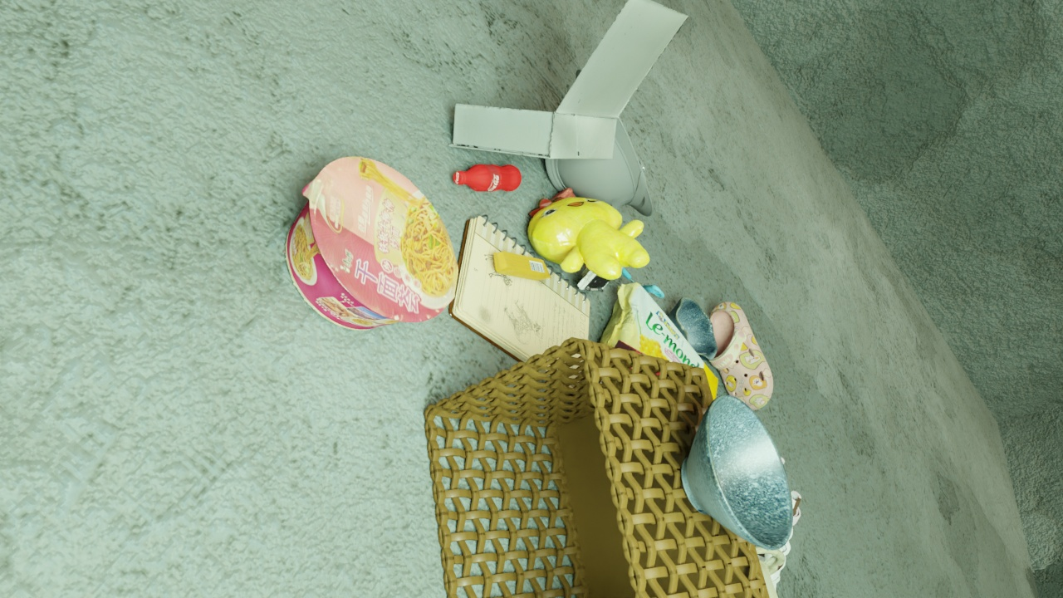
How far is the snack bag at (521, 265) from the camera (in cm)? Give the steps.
Opposite edges: (493, 260), (549, 271)
Real span ≈ 7.2 cm
Apparent span = √((549 - 493)² + (271 - 260)²) = 57 px
Focal length ≈ 760 px
Depth = focal length × real span / apparent span = 760 × 7.2 / 57 = 96.0 cm
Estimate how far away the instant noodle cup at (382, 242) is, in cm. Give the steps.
Opposite edges: (286, 253), (455, 253)
Real span ≈ 16.9 cm
Apparent span = 455 - 286 = 169 px
Depth = focal length × real span / apparent span = 760 × 16.9 / 169 = 76.0 cm
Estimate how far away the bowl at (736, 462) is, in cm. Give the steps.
Opposite edges: (737, 398), (737, 536)
Real span ≈ 12.3 cm
Apparent span = 536 - 398 = 138 px
Depth = focal length × real span / apparent span = 760 × 12.3 / 138 = 67.7 cm
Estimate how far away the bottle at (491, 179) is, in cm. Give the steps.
Opposite edges: (452, 177), (521, 177)
Real span ≈ 9.3 cm
Apparent span = 521 - 452 = 69 px
Depth = focal length × real span / apparent span = 760 × 9.3 / 69 = 102.4 cm
